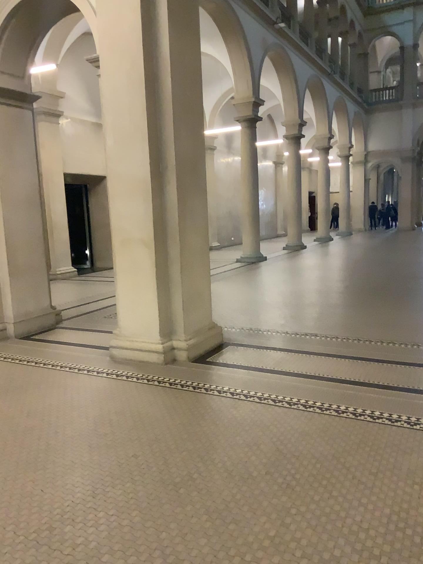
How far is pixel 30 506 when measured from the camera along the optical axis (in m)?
2.50

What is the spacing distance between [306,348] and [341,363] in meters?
0.48

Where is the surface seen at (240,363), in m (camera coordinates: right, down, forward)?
(0.29, 0.87, 4.64)

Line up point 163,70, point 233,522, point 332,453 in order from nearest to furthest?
point 233,522 → point 332,453 → point 163,70

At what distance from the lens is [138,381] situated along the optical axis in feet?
14.1

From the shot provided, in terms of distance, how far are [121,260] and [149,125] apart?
142 centimetres

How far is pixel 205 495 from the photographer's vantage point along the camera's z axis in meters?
2.53

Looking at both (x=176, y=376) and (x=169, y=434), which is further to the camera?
(x=176, y=376)

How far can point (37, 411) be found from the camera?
3.70 metres

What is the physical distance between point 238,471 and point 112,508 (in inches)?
29.1

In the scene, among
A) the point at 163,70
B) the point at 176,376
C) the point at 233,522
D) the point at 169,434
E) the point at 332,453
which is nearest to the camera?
the point at 233,522

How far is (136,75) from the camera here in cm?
473

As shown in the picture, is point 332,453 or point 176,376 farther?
point 176,376

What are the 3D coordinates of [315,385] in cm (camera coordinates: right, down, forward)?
(90, 94, 401)

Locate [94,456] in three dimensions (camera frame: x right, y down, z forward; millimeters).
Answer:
(-738, 1149, 2980)

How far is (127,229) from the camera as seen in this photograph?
488 centimetres

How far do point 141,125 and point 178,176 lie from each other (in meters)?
0.62

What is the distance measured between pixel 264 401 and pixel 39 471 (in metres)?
1.74

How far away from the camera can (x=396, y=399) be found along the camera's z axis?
367 centimetres

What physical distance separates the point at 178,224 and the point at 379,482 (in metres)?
3.16

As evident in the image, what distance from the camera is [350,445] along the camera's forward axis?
9.82ft

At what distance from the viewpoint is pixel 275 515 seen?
235cm

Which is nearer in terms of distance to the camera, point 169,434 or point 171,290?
point 169,434
